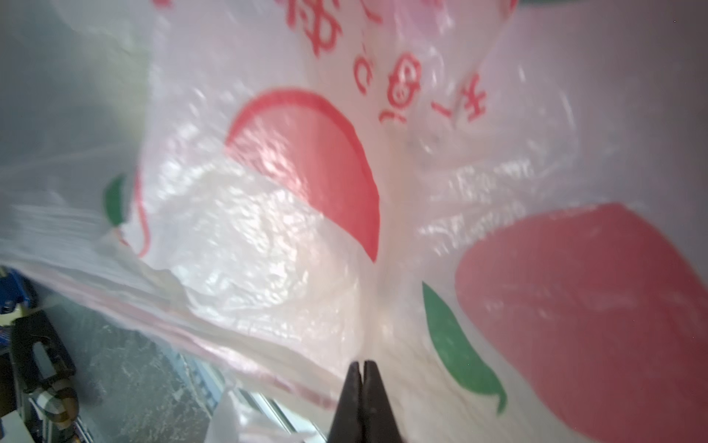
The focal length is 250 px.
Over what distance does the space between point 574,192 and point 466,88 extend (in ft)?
0.164

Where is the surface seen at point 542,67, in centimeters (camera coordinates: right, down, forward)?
(5.9, -4.9, 8.0)

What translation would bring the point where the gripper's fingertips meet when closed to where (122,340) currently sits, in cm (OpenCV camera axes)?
(-26.6, 6.3, 18.4)

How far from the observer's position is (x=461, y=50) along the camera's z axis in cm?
8.4

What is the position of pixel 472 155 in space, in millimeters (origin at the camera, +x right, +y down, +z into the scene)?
(42, -27, 93)

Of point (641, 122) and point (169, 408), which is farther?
point (169, 408)

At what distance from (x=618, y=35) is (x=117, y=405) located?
0.539 m

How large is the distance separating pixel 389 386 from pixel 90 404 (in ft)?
1.694

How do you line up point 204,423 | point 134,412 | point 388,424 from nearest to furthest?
point 388,424
point 204,423
point 134,412

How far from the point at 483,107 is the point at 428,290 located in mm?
74

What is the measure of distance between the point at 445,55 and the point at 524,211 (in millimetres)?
59

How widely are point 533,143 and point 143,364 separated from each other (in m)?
0.378

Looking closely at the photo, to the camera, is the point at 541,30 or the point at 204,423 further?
the point at 204,423

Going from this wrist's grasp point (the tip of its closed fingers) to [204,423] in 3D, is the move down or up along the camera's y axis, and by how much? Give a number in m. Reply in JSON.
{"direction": "down", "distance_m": 0.118}

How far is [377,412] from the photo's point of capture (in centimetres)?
6.9

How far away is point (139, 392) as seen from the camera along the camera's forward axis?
0.284 meters

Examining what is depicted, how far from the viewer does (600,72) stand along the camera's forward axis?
0.250ft

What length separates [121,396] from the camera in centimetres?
31.3

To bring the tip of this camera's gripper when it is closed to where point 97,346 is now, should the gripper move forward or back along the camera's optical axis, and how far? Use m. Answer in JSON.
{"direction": "forward", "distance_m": 0.222}

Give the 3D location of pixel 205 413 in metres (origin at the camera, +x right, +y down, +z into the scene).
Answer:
(-0.142, 0.155, 0.228)

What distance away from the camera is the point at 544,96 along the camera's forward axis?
0.268 feet

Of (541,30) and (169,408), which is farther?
(169,408)

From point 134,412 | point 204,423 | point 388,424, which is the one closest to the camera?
point 388,424

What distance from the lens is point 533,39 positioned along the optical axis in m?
0.079

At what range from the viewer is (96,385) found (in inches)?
13.69

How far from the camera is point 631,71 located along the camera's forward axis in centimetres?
7.4

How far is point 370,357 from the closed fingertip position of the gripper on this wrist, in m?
0.044
